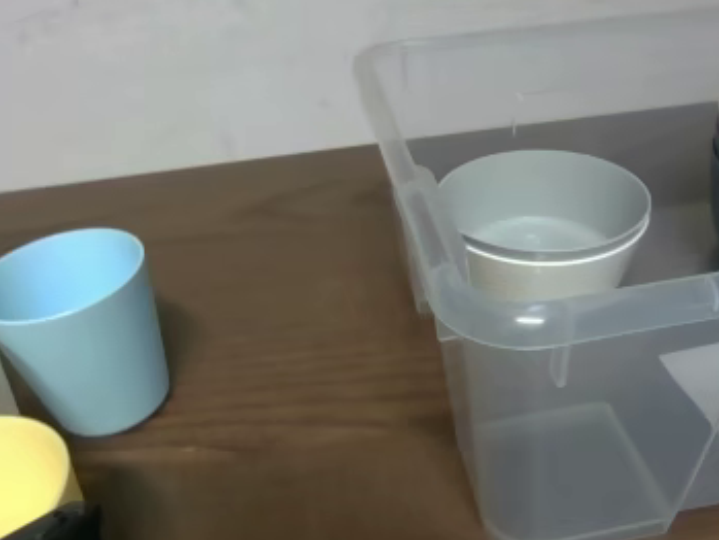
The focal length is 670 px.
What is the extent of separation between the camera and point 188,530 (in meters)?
0.292

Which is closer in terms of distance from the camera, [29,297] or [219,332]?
[29,297]

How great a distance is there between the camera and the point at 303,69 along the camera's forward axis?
574mm

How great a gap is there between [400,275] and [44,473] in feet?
0.816

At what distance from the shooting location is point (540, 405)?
202mm

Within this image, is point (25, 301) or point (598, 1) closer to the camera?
point (25, 301)

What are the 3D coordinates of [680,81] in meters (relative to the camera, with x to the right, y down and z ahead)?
(0.205, -0.120, 0.415)

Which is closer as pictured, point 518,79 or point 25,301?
point 25,301

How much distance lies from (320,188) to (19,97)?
255 mm

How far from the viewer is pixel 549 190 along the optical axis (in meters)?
0.421

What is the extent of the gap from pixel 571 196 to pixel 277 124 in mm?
287

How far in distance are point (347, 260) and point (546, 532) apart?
0.248 meters

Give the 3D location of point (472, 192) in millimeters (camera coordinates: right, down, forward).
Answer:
(72, -48, 420)

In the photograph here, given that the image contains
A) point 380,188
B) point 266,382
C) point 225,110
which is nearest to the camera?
point 266,382

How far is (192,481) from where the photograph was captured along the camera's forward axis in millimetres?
315

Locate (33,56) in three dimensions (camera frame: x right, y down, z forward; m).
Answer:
(-0.255, -0.167, 0.551)

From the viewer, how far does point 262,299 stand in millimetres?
431

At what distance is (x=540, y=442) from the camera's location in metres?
0.213

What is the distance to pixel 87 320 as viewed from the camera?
297 millimetres

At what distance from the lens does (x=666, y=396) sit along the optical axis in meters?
0.206

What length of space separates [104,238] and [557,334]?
0.820 feet

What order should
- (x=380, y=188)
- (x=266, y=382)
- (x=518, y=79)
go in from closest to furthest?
(x=266, y=382)
(x=518, y=79)
(x=380, y=188)
